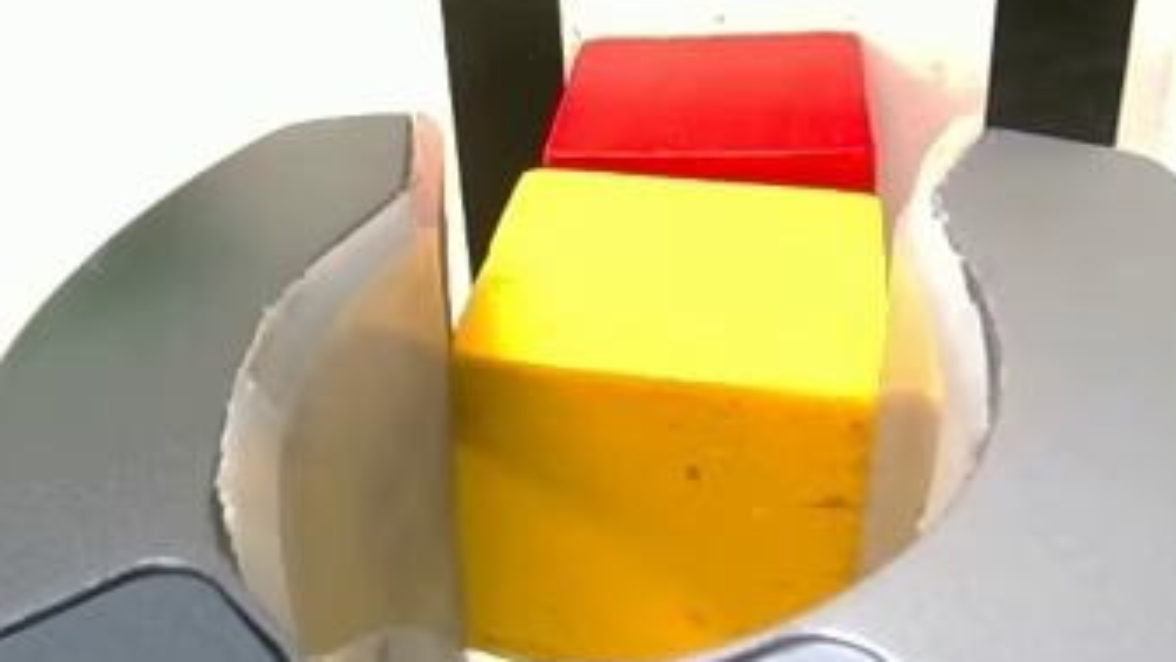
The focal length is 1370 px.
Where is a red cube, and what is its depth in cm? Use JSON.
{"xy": [719, 106], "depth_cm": 17.8}
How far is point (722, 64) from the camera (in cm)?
19.1
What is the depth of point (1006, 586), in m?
0.06
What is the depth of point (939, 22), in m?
0.19
